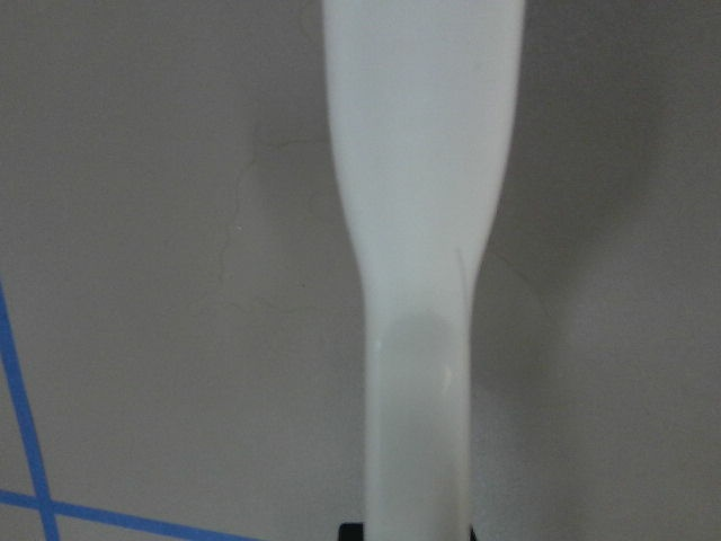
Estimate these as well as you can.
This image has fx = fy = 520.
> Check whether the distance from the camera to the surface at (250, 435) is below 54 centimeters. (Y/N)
Y.
